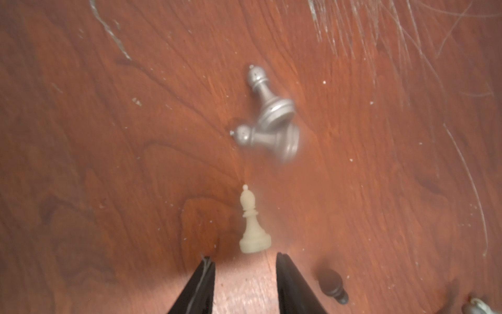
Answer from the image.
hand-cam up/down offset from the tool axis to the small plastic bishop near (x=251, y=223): Up by 0.2 centimeters.
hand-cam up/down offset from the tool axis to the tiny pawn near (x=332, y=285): Down by 4.8 centimeters.
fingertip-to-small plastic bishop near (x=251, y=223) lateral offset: Right by 0.2 centimeters.
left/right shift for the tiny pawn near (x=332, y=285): Right by 6.2 centimeters.
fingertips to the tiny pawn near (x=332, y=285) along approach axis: 1.4 centimeters.
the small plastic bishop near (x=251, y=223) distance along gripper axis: 2.3 centimeters.
